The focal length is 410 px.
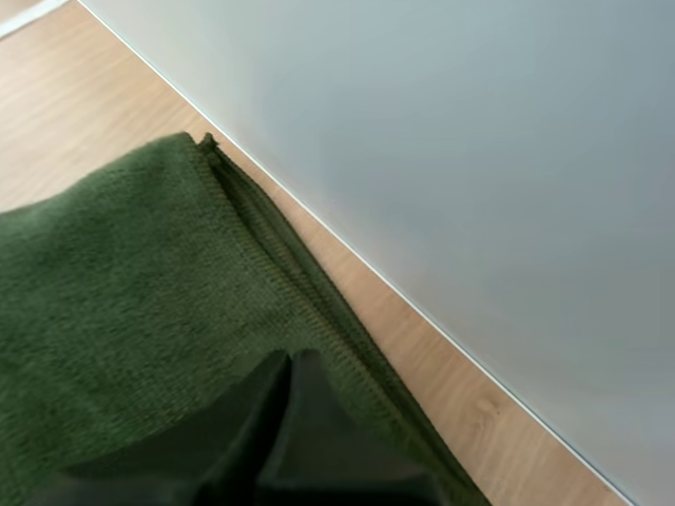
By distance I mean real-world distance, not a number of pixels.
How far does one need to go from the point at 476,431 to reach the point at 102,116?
0.235 meters

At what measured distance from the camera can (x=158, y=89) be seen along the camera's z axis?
22.2 centimetres

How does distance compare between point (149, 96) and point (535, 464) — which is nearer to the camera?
point (535, 464)

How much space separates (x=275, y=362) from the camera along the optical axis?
4.02 inches

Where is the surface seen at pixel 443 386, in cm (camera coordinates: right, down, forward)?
(3.9, 5.0, 15.8)

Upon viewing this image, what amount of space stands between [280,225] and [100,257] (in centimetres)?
7.4

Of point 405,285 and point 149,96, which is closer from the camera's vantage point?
point 405,285

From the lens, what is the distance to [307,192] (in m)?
0.189

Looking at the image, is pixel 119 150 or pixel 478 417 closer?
pixel 478 417

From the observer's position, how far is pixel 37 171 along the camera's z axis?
0.203 metres

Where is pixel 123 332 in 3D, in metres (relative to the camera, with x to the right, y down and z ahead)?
(-0.083, 0.029, 0.154)

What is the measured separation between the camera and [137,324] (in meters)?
0.156

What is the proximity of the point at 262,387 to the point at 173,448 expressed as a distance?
28 mm

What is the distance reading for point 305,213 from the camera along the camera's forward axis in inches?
7.49

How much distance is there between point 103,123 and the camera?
0.701ft

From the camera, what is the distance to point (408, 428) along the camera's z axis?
147 mm

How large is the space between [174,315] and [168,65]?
139 millimetres

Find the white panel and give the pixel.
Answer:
(475, 158)
